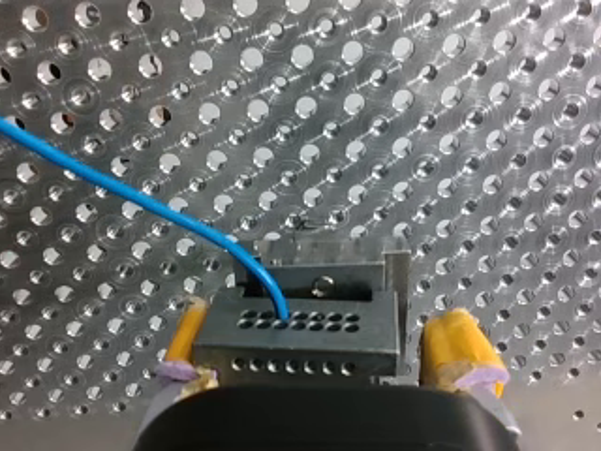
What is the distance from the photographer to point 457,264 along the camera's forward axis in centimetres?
26.4

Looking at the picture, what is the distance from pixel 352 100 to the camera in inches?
9.22

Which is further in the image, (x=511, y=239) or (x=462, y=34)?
(x=511, y=239)

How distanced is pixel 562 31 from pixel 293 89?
0.358ft

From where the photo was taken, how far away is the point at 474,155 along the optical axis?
0.801 feet

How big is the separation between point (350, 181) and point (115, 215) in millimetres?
104

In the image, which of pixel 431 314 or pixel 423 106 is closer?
pixel 423 106

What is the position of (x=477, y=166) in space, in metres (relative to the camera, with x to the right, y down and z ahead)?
(0.078, -0.026, 0.246)

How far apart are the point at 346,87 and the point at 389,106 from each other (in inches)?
0.78

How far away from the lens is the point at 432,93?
0.765 feet

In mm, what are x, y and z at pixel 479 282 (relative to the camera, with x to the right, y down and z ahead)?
(87, 28, 270)

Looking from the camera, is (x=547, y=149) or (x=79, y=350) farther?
(x=79, y=350)

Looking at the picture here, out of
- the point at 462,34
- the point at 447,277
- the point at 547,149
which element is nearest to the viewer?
the point at 462,34

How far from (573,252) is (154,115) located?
20.1cm

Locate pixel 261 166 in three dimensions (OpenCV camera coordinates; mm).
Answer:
(-17, -25, 245)

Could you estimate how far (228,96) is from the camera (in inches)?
9.17

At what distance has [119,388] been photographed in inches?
11.40

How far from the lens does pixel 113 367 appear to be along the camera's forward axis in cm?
28.5

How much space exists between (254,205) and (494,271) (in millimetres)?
119

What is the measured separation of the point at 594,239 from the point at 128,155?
21.6 cm

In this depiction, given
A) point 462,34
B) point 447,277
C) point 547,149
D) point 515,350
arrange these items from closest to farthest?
1. point 462,34
2. point 547,149
3. point 447,277
4. point 515,350

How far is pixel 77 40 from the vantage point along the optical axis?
22.4cm

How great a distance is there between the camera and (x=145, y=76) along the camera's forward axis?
230mm
